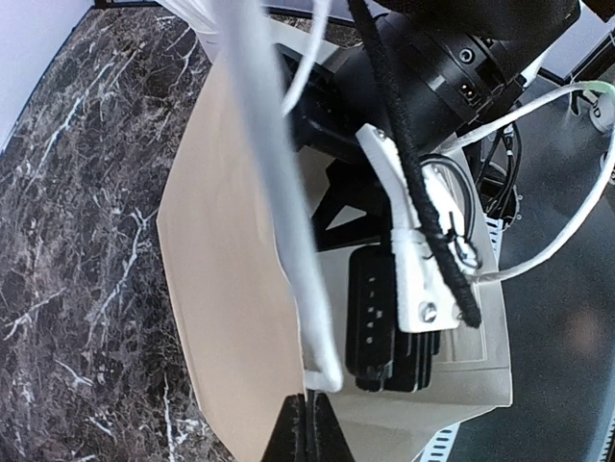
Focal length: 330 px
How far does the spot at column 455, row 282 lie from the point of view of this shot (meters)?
About 0.090 m
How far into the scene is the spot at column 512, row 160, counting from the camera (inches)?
About 15.4 in
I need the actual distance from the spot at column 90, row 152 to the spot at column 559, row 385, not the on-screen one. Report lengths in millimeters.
About 774 mm
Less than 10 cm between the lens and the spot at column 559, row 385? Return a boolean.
False
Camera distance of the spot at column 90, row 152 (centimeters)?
About 41.8 cm
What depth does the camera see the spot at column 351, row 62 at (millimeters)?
About 122 mm
